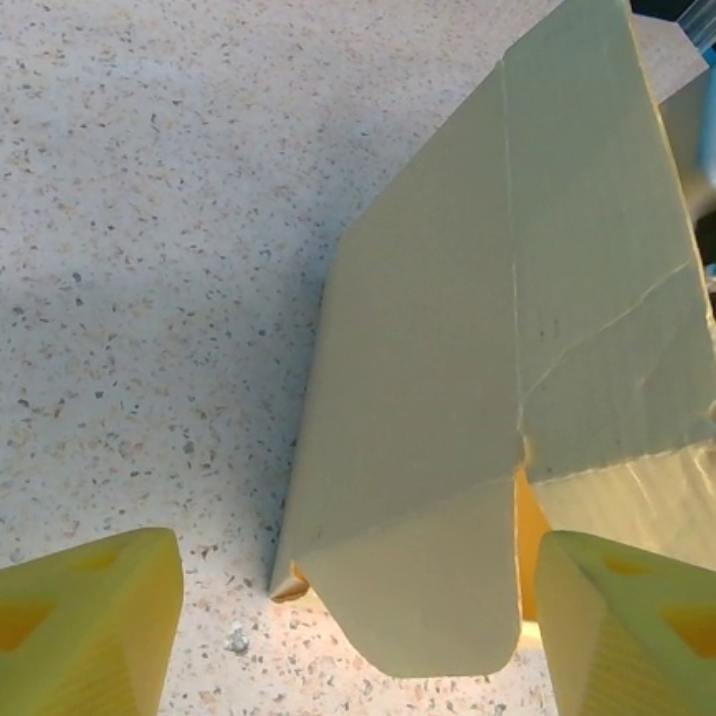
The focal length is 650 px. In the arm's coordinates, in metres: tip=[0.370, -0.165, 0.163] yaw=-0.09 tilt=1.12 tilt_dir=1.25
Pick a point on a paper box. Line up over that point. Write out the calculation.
Paper box: pixel (424, 592)
Going straight down, the gripper lands at: (158, 668)
Gap right in the picture ≈ 0.046 m
Gap up in the picture ≈ 0.012 m
Picture right, in the arm's axes = (cos(yaw), sin(yaw)) = (cos(-0.09), sin(-0.09)) = (0.996, -0.090)
Picture up, in the arm's axes = (-sin(yaw), cos(yaw)) = (0.090, 0.996)
Move = gap right · picture right + gap up · picture up = 0.046 · (0.996, -0.090) + 0.012 · (0.090, 0.996) = (0.047, 0.008) m
New position = tip + move = (0.370, -0.165) + (0.047, 0.008) = (0.417, -0.157) m
Length of the move = √(0.047² + 0.008²) = 0.048 m
Lined up already (within 0.02 m)? 0.048 ≥ 0.02, so no
